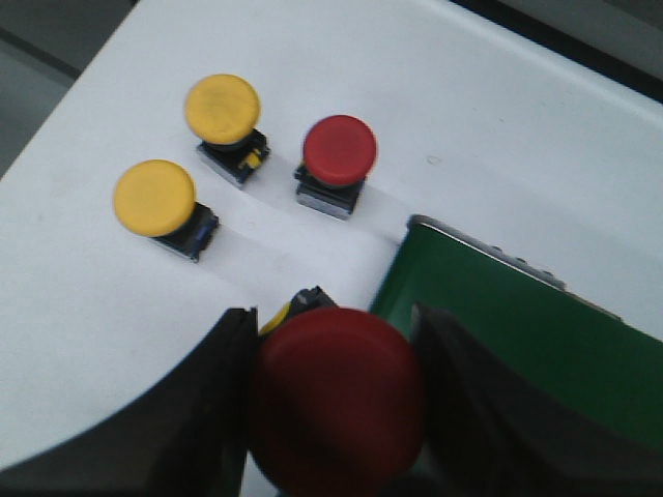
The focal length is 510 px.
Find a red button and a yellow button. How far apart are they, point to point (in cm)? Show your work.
Red button: pixel (339, 145), depth ~ 25.5 cm
Yellow button: pixel (155, 192), depth ~ 24.4 cm
Difference across the image ~ 9.1 cm
Depth difference = 25.5 - 24.4 = 1.1 cm
Distance = sqrt(difference across the image**2 + depth difference**2) = sqrt(9.1**2 + 1.1**2) = 9.2 cm
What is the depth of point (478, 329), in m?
0.24
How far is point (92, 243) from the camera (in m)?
0.31
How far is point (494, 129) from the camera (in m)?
0.35
